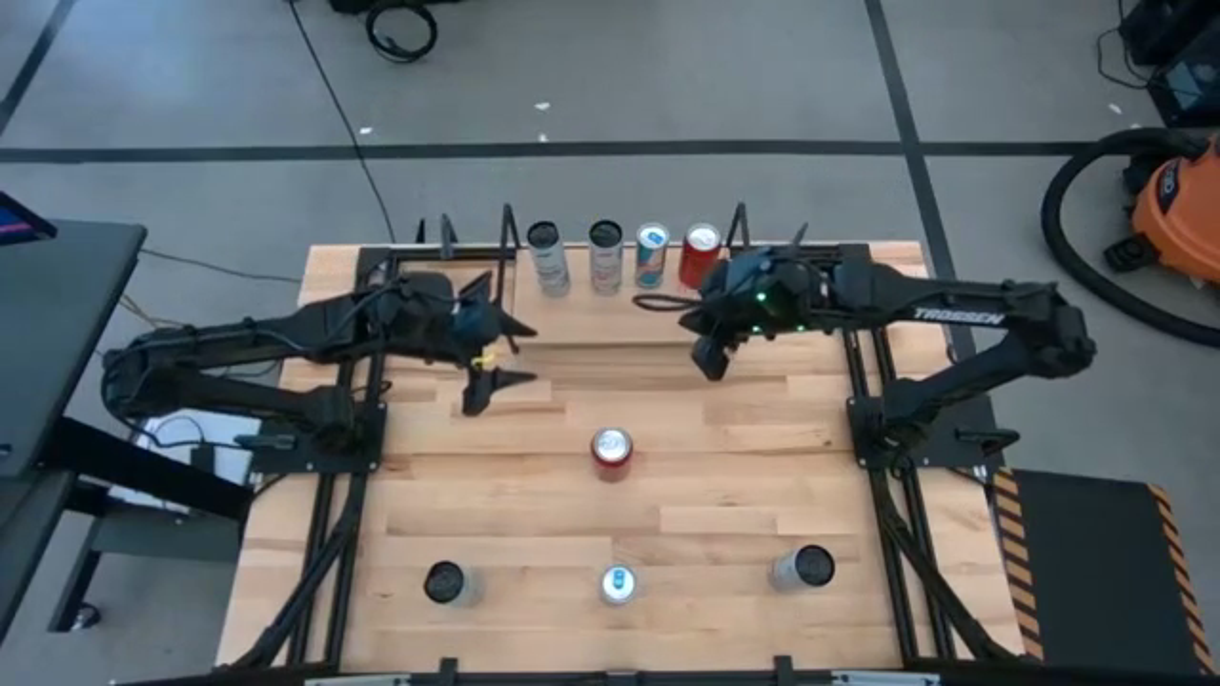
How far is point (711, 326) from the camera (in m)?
0.79
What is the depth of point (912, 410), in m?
0.89
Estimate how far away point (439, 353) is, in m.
0.76
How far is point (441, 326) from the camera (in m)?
0.76
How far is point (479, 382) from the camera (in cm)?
75.4
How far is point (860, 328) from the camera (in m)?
0.67
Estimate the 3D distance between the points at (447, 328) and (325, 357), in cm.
14.4
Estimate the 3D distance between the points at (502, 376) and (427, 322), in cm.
12.6
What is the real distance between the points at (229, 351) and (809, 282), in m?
0.65
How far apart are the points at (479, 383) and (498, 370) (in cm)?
3.3
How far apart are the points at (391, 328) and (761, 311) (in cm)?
44.0
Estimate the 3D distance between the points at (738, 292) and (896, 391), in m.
0.34
